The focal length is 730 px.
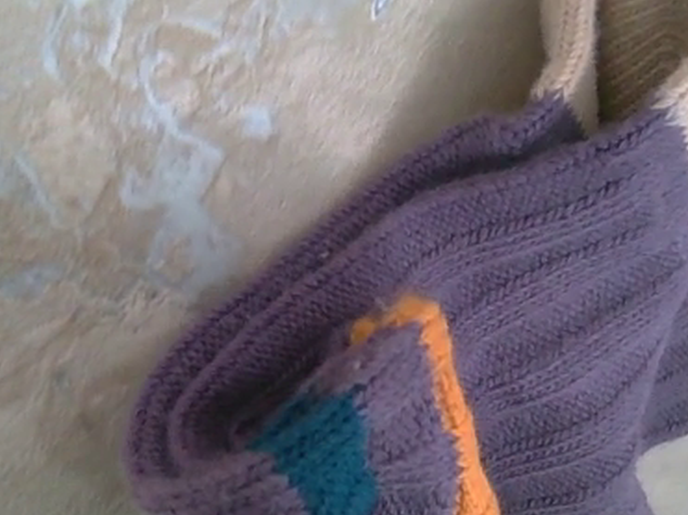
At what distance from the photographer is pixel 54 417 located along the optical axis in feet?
0.279

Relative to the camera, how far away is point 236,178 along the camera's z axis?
0.300 feet

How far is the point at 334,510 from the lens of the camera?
0.242 ft

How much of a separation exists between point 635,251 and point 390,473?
2.04 inches

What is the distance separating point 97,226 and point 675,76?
3.02 inches

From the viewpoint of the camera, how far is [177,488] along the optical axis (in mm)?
71

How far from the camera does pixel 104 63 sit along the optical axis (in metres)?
0.079

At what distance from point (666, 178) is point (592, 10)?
0.083ft

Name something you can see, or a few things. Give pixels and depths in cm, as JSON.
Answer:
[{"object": "purple sock", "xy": [557, 302], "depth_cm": 10.7}]

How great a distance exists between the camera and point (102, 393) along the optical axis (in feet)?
0.289

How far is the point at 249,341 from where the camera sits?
9.1 cm

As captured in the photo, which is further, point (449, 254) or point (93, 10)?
point (449, 254)

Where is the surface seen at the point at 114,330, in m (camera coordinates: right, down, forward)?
(-0.028, 0.009, 0.087)

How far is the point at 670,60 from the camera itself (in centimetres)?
10.9

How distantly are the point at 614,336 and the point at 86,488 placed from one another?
0.079m

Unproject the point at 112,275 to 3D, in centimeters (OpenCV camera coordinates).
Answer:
(-2.8, 0.2, 8.5)

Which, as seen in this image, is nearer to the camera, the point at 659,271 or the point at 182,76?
the point at 182,76
